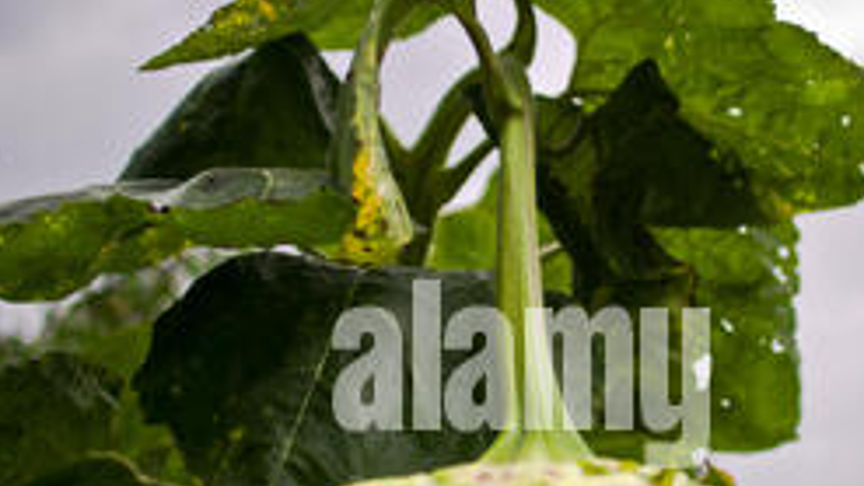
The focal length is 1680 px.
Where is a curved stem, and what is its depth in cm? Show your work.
Pixel: (522, 274)
Opposite edges: (473, 15), (540, 459)
Apparent size = sqrt((540 - 473)**2 + (459 - 15)**2) = 449 px
Actual size ~ 16.2 cm
Distance = focal length * actual size / apparent size = 1680 * 16.2 / 449 = 60.6 cm
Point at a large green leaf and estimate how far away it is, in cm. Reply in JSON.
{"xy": [676, 33], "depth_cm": 77.0}
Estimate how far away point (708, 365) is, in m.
0.827
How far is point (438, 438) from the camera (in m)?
0.633
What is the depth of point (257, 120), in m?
0.746
